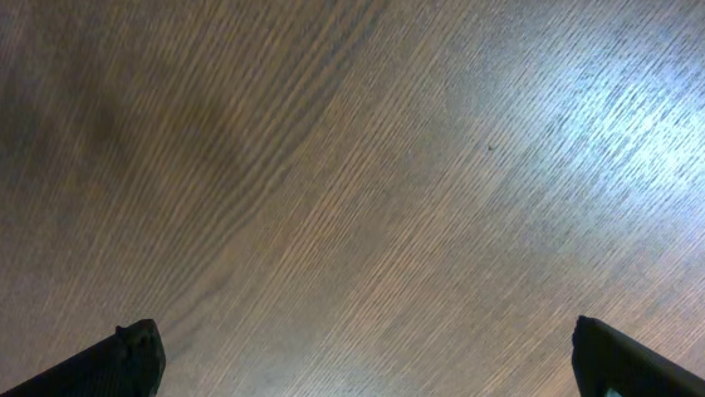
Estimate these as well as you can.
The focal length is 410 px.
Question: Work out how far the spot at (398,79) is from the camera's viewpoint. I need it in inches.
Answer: It's 8 in away.

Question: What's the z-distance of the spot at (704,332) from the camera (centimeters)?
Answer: Its depth is about 26 cm.

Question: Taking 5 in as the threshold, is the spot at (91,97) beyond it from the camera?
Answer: Yes.

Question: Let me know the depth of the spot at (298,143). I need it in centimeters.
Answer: It's roughly 21 cm from the lens.

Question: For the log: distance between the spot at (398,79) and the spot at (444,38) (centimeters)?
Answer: 3 cm

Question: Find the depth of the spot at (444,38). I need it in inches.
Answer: About 7 in.

